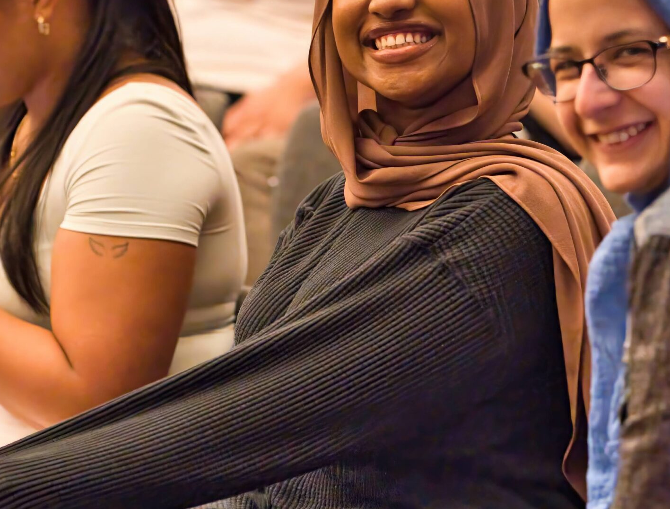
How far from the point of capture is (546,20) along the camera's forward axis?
239cm

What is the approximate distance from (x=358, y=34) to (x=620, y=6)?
2.80 feet

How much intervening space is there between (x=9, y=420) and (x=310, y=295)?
82cm

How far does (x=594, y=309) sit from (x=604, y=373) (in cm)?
6

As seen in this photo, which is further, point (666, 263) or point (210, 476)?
point (210, 476)

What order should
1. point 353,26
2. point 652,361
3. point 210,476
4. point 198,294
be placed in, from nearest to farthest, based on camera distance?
point 652,361, point 210,476, point 353,26, point 198,294

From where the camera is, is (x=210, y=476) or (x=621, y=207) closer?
(x=210, y=476)

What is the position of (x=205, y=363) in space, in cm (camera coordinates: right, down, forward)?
(-13, 11, 270)

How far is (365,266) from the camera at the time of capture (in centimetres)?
271

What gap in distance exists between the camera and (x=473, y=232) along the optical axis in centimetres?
266

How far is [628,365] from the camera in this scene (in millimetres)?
2076

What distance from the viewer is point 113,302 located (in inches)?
133

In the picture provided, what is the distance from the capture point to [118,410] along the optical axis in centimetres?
271

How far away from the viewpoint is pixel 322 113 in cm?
313

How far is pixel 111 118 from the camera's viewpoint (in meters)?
3.54

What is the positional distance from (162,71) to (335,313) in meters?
1.14

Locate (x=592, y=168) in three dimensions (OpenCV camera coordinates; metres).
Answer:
(0.42, -0.14, 4.43)

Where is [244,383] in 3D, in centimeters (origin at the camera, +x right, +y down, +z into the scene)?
(-9, 12, 264)

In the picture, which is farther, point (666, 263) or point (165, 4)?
point (165, 4)

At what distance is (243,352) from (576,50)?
0.54m

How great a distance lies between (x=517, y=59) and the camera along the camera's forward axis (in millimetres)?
3012

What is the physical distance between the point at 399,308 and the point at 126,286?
84 centimetres

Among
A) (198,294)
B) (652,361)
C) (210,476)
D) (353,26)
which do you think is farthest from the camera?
(198,294)
